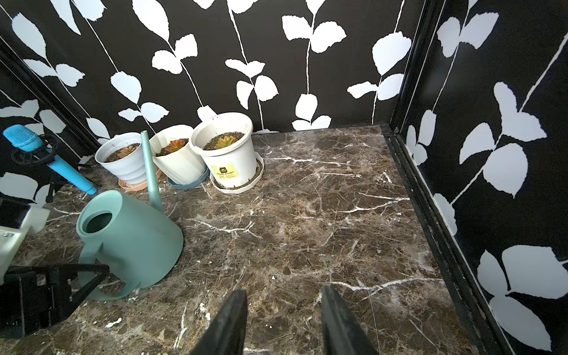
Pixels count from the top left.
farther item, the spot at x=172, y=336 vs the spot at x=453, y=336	The spot at x=172, y=336.
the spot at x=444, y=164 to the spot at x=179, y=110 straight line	32.9 in.
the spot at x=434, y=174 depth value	20.7 in.
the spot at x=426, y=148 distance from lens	21.9 in.
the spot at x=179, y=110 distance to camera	28.8 in.
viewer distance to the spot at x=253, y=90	26.1 in.
